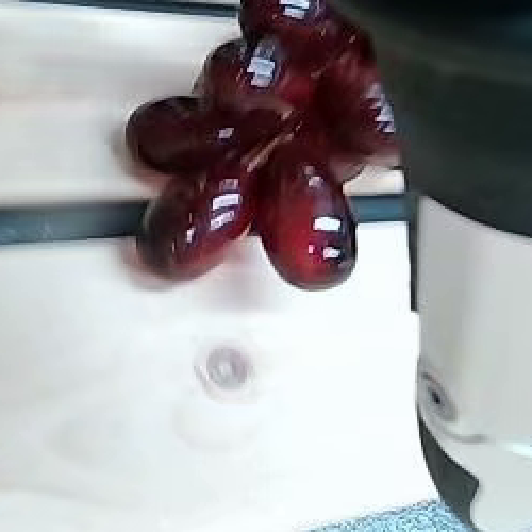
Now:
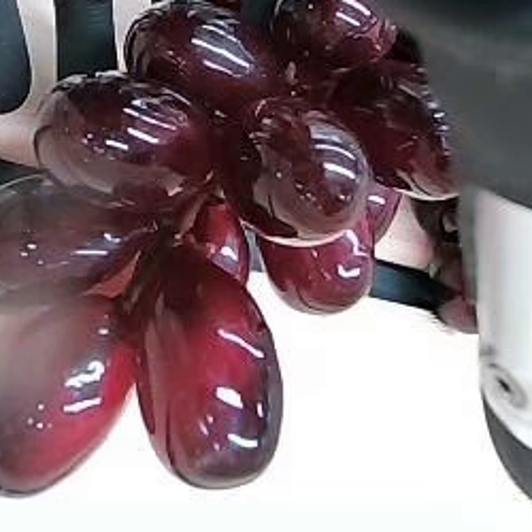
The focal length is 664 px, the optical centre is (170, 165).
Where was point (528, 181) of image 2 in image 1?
on the gripper
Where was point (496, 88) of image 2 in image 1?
on the gripper
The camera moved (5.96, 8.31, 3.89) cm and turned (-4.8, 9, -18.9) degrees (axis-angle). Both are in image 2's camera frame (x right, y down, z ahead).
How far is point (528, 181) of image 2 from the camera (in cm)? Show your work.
In image 1: it moves with the camera, so can't triangulate
Depth ≈ 6.4 cm
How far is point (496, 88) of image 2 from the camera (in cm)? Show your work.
In image 1: it moves with the camera, so can't triangulate
Depth ≈ 5.9 cm
